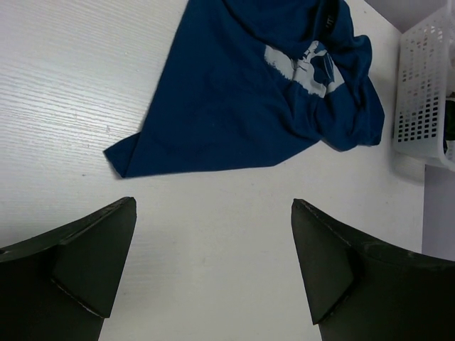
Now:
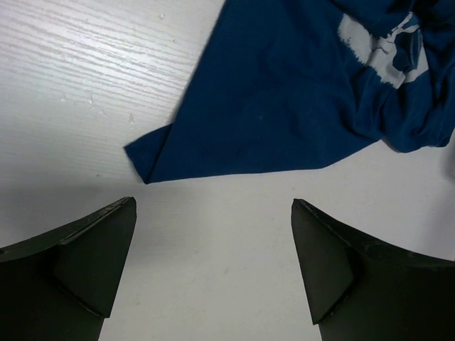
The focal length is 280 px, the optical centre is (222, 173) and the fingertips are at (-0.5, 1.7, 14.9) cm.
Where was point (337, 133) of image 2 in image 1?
[280, 136]
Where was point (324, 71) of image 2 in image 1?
[259, 87]
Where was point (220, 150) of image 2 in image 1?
[182, 150]
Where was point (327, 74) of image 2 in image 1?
[262, 89]
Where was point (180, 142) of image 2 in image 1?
[149, 144]
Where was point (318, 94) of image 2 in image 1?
[258, 105]
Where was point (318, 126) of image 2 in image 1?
[263, 130]
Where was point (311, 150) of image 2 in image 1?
[260, 151]
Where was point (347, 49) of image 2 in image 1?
[274, 69]
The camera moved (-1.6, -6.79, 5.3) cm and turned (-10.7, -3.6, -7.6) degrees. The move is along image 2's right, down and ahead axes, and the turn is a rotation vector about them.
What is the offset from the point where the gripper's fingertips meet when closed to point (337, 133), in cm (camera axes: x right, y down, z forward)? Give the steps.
In image 1: (280, 136)
Lens distortion: small
Corrected for the turn = (280, 136) rotated by (10.7, 3.6, 7.6) degrees = (310, 90)
Shift in y = 90 - 133 = -43 px
Pixels from centre = 90 - 173 = -83 px
Depth = (focal length * move down - pixels from centre * move ahead) / shift = (280 * (-6.79) - (-83) * 5.3) / (-43) = (-1901.2 - (-439.9)) / (-43) = -1461.3 / (-43) = 34.0 cm
Right of the camera = (x - centre x) * depth / focal length = (337 - 222) * 34.0 / 280 = 14.0 cm
Down from the camera = (y - centre y) * depth / focal length = (133 - 173) * 34.0 / 280 = -4.9 cm
Offset = (right, down, depth) - fingertips = (14.0, -4.9, 34.0) - (-0.5, 1.7, 14.9) = (14.5, -6.6, 19.1) cm
If I closed now, would that point be between the fingertips? no
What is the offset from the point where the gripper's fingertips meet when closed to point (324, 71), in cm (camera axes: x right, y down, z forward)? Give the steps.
In image 1: (259, 87)
Lens distortion: small
Corrected for the turn = (259, 87) rotated by (10.7, 3.6, 7.6) degrees = (297, 32)
Shift in y = 32 - 71 = -39 px
Pixels from centre = 32 - 173 = -141 px
Depth = (focal length * move down - pixels from centre * move ahead) / shift = (280 * (-6.79) - (-141) * 5.3) / (-39) = (-1901.2 - (-747.3)) / (-39) = -1153.9 / (-39) = 29.6 cm
Right of the camera ≈ 10.9 cm
Down from the camera ≈ -10.8 cm
Offset = (right, down, depth) - fingertips = (10.9, -10.8, 29.6) - (-0.5, 1.7, 14.9) = (11.4, -12.5, 14.7) cm
If I closed now, would that point be between the fingertips? no
